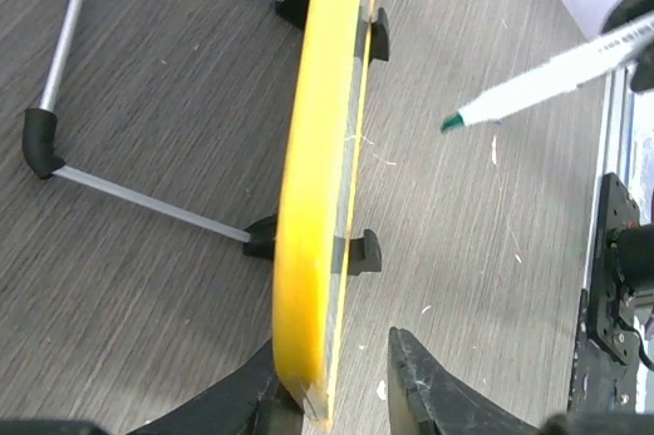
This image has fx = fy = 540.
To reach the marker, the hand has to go right.
